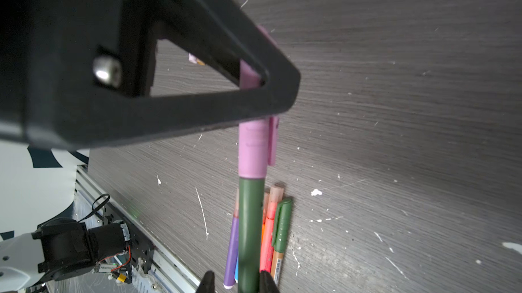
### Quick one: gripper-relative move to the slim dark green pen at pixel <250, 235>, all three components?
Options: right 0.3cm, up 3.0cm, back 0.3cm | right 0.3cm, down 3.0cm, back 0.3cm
right 0.3cm, up 3.0cm, back 0.3cm

